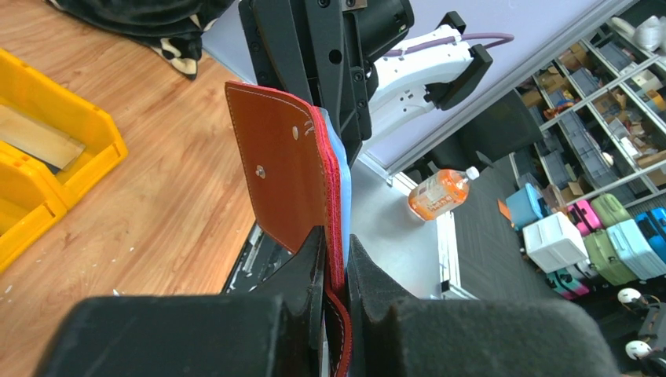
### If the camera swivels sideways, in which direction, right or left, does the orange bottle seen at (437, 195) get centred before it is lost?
right

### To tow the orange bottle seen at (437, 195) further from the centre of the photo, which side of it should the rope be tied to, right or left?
right

